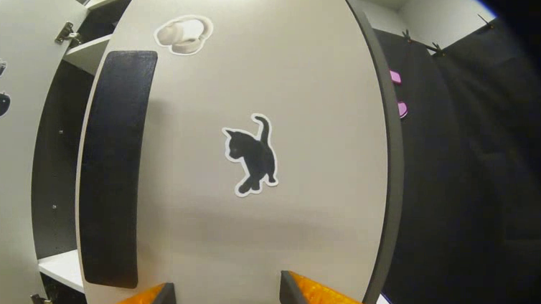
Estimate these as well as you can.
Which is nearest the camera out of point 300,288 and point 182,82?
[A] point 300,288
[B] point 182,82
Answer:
[A]
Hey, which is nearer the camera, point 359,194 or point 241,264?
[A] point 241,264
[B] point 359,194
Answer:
[A]
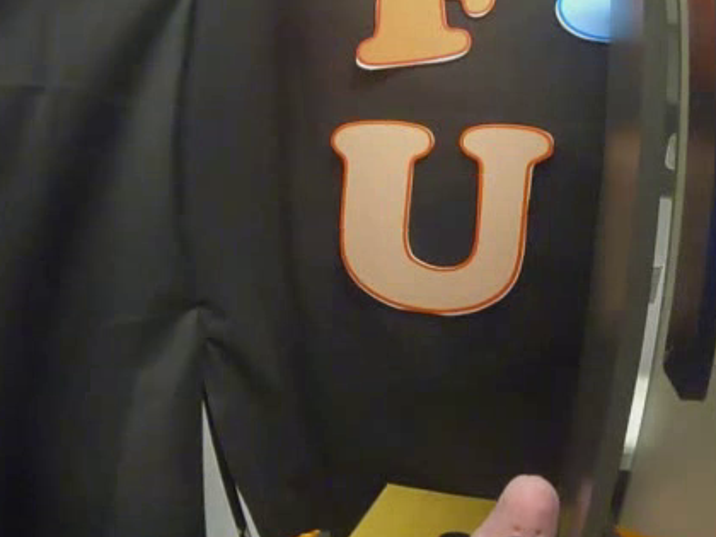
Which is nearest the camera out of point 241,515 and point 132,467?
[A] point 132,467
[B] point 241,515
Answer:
[A]
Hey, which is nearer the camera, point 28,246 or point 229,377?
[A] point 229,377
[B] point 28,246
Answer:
[B]
